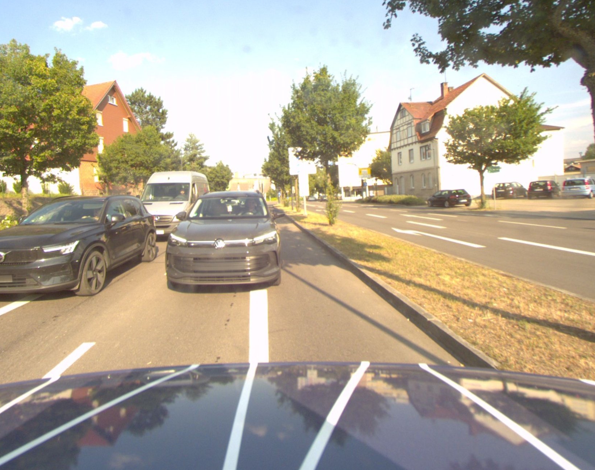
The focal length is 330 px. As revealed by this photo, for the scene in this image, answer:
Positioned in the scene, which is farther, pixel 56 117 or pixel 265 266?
pixel 56 117

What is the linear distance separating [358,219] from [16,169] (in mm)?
17353

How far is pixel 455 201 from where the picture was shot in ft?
88.1

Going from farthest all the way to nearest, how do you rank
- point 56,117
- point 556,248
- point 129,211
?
point 56,117, point 556,248, point 129,211

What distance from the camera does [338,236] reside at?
456 inches

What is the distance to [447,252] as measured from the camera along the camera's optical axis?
354 inches

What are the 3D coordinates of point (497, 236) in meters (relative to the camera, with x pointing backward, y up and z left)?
(-11.93, 0.02, -6.46)

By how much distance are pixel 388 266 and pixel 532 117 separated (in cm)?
1961

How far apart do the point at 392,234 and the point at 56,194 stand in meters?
28.2

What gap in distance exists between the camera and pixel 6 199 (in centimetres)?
1983

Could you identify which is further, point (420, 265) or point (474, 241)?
point (474, 241)

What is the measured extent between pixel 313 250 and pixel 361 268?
3.11 m

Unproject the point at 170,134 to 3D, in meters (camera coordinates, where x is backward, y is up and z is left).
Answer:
(-40.89, 13.25, 17.01)

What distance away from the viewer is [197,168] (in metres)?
46.7

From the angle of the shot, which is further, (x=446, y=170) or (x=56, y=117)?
(x=446, y=170)

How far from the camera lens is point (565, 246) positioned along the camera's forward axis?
9977mm

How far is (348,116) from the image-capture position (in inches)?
452

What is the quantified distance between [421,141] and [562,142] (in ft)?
184

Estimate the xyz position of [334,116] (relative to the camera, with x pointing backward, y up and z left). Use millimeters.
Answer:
(-11330, 4129, -1248)

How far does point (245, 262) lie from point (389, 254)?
4.55 metres

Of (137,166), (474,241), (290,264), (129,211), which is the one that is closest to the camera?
(129,211)

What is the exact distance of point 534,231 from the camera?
1315 centimetres

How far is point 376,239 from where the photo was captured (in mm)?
10820
